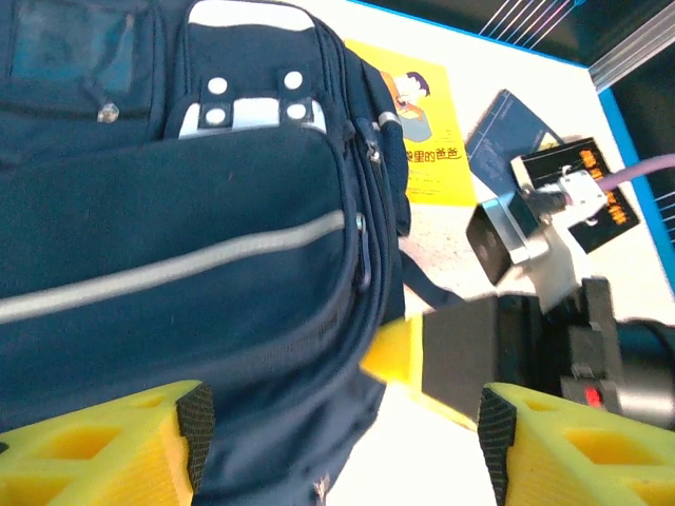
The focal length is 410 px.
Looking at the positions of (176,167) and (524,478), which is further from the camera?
(176,167)

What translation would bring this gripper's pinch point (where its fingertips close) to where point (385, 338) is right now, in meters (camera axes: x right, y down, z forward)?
(0.022, 0.007, 0.102)

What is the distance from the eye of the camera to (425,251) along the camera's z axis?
443 millimetres

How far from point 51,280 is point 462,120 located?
1.612 feet

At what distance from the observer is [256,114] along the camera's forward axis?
31.1 centimetres

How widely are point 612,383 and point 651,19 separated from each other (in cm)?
77.5

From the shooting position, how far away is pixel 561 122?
2.065 feet

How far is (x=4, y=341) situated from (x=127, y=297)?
2.20 inches

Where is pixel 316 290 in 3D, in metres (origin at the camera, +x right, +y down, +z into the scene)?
(-0.010, 0.018, 0.200)

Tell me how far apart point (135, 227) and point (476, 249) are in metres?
0.198

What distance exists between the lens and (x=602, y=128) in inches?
26.52

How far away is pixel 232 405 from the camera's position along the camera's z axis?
179 millimetres

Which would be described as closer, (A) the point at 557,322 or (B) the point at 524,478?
(B) the point at 524,478

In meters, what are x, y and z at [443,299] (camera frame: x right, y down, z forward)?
(0.110, 0.049, 0.424)

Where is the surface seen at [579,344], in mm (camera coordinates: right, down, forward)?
(91, 34, 153)

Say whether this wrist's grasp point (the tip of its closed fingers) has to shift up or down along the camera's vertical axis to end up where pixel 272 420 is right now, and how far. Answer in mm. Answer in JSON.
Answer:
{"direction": "down", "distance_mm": 38}

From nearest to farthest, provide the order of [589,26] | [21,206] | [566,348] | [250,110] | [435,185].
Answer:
1. [566,348]
2. [21,206]
3. [250,110]
4. [435,185]
5. [589,26]

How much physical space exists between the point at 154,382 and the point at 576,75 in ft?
2.624

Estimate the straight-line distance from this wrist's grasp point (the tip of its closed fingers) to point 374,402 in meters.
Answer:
0.125

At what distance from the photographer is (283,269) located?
0.696 ft

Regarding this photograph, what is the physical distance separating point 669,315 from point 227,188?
644 mm

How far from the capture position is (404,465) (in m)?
0.356

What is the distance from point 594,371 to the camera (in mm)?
149

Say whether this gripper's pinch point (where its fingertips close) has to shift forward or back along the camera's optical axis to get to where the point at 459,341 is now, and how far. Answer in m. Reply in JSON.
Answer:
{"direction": "forward", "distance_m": 0.088}

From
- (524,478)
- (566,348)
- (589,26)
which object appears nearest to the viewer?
(524,478)

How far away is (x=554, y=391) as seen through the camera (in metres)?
0.160

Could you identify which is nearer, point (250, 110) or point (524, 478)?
point (524, 478)
